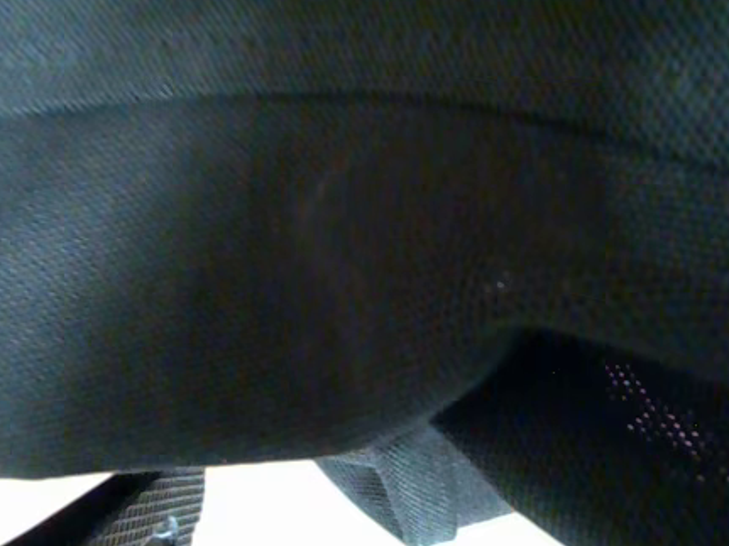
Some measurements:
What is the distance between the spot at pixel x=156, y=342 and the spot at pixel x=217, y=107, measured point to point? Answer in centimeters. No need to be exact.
3 centimeters

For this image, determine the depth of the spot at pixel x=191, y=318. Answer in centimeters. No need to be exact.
6 centimeters

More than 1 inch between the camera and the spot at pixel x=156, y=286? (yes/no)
yes

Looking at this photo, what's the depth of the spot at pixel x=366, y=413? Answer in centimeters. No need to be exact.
6 centimeters

